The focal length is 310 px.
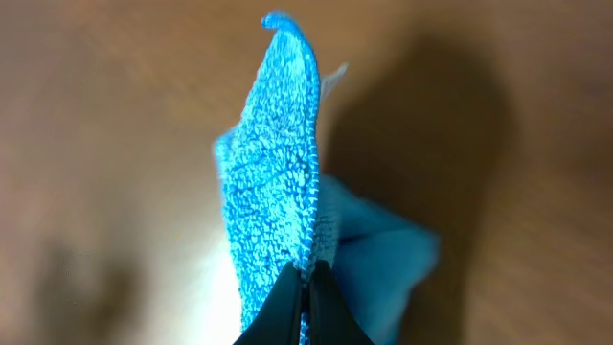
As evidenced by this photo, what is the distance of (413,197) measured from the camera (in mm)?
224

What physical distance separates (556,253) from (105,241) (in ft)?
1.244

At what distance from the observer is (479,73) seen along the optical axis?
21.3 centimetres

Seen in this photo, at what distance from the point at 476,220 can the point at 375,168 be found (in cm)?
7.7

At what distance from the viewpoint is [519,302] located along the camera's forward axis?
0.201 metres

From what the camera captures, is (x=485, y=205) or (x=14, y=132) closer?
(x=485, y=205)

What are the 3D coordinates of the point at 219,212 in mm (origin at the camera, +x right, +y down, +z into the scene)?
(-73, 36, 272)

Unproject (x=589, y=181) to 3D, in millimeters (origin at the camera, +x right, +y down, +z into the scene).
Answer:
(178, 6, 192)

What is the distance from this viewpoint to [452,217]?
215 millimetres

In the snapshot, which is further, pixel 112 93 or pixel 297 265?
pixel 112 93

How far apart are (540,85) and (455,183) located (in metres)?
0.083

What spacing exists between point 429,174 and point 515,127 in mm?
63

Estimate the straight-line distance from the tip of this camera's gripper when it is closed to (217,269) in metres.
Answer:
0.198

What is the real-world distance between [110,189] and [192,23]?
18.2 centimetres

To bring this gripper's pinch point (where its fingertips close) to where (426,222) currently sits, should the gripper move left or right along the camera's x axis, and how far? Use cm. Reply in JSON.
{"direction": "right", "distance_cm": 8.8}

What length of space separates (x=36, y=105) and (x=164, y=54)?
7.12 inches

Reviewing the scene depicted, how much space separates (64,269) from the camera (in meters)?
0.327

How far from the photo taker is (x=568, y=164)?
0.196 metres

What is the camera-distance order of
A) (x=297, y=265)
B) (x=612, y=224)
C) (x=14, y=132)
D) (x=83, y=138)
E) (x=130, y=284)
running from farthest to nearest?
(x=14, y=132)
(x=83, y=138)
(x=130, y=284)
(x=612, y=224)
(x=297, y=265)

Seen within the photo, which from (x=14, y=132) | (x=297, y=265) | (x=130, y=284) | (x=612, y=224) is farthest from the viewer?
(x=14, y=132)

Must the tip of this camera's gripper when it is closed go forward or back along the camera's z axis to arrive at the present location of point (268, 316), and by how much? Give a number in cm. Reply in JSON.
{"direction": "back", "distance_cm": 3.4}

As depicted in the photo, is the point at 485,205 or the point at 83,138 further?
the point at 83,138

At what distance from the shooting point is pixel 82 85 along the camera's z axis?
0.328 metres

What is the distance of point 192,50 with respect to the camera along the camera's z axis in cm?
28.7

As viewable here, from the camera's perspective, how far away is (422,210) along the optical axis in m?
0.222

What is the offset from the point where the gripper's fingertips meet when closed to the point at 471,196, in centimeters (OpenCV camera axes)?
(11.6, -1.7, 11.7)

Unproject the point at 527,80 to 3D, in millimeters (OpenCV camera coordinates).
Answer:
(149, -61, 204)
